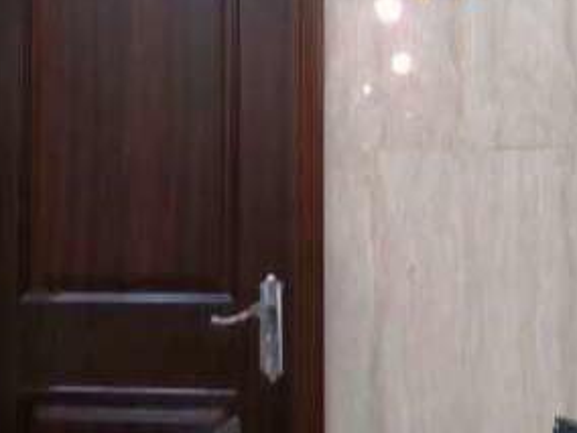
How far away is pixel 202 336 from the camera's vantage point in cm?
131.0

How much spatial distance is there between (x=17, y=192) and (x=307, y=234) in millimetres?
629

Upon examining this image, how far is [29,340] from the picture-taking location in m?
1.37

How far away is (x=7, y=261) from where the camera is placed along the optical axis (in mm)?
1390

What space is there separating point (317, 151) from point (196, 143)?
288 mm

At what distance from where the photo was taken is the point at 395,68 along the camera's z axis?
3.840 feet

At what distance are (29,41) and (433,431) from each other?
999mm

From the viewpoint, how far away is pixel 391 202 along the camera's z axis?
3.803 ft

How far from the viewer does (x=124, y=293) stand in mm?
1343

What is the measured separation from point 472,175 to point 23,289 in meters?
0.91

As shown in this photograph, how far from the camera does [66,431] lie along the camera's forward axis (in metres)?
1.35

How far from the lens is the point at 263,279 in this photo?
1.29 meters

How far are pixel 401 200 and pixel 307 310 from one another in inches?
8.70

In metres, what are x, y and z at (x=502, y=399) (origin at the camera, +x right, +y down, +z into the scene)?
(0.375, 0.239, 1.105)

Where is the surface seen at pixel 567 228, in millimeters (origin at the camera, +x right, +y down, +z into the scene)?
(491, 15, 1101)

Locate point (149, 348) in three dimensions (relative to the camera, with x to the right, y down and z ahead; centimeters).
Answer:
(-26.9, 19.4, 132.8)

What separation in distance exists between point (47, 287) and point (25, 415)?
0.640 ft

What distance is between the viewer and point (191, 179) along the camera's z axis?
4.368ft
